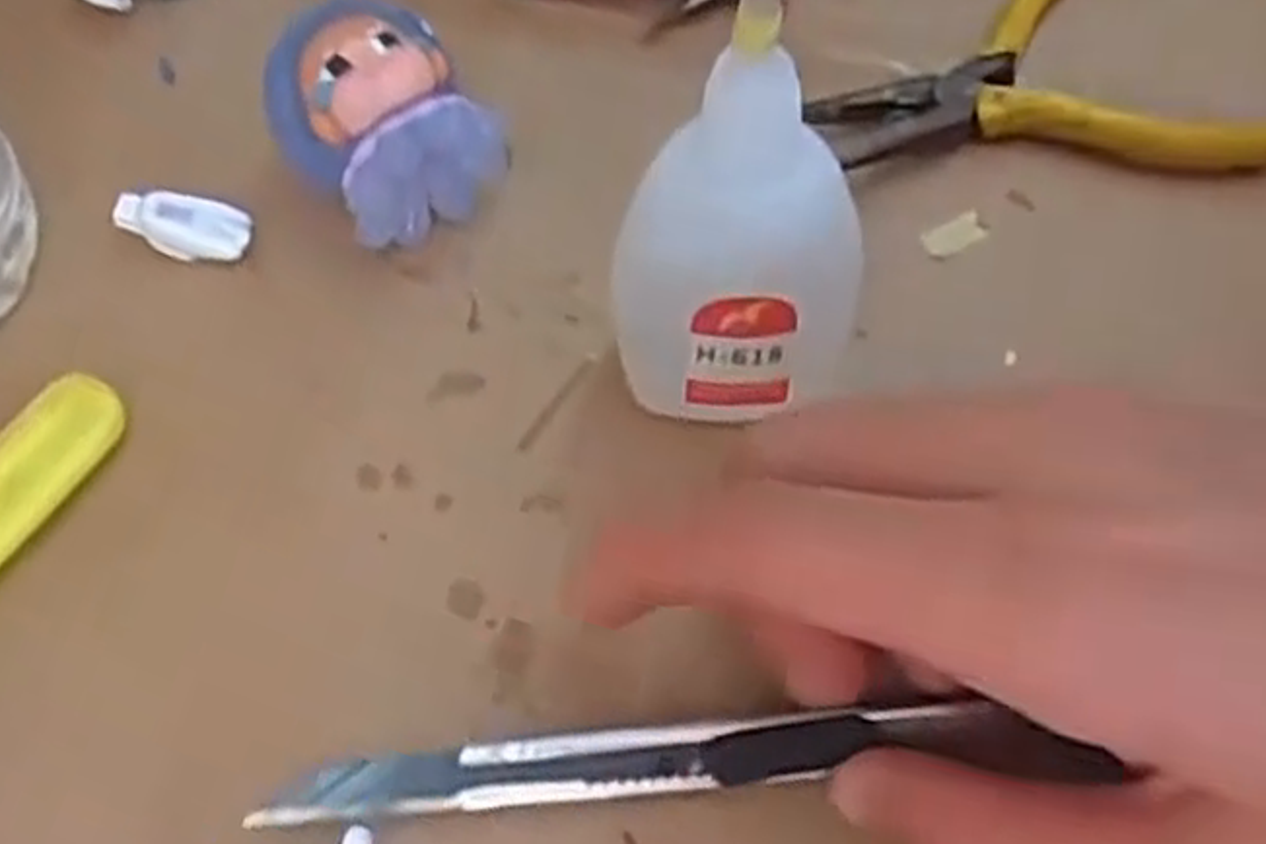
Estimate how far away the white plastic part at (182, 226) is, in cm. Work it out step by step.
Endpoints: (111, 213), (252, 239)
Physical size ≈ 3.2 cm
Size in the image = √((252 − 111)² + (239 − 213)²) = 143 px
Focal length ≈ 1340 px
Distance = focal length × physical size ÷ size in the image = 1340 × 3.2 ÷ 143 = 30.0 cm
